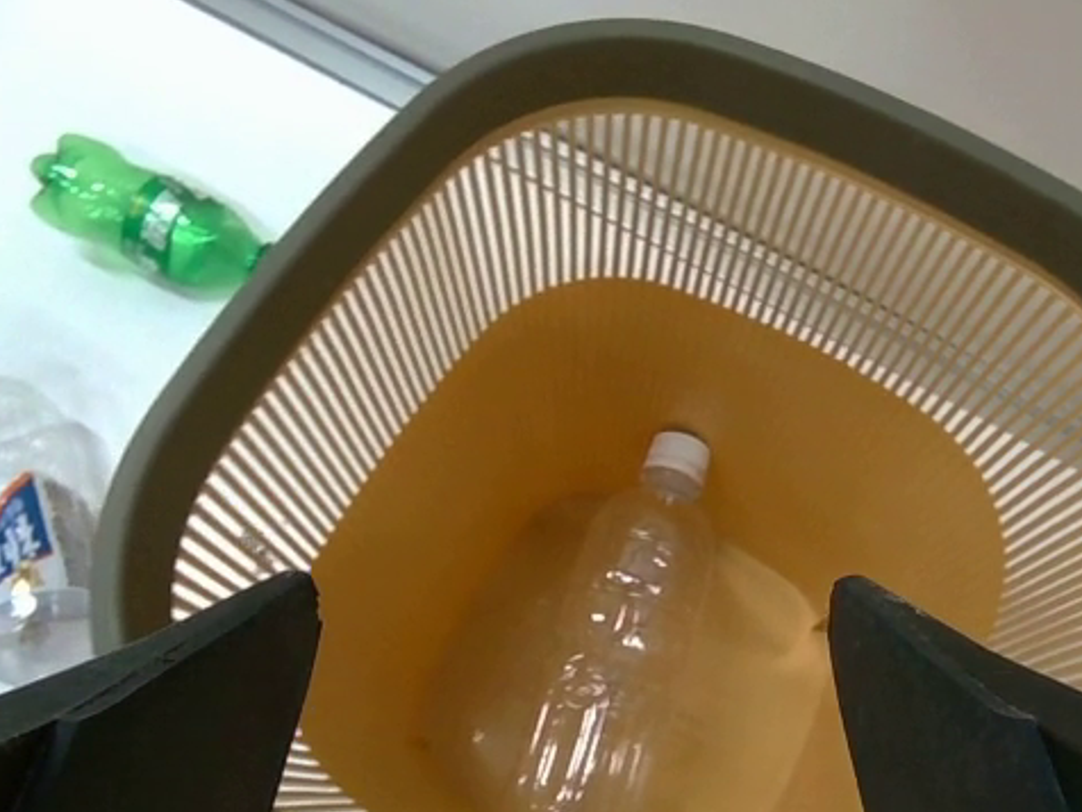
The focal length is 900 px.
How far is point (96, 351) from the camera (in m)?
0.563
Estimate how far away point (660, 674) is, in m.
0.412
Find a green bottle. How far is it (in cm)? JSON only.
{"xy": [178, 235], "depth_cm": 54.0}
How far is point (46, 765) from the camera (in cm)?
7.8
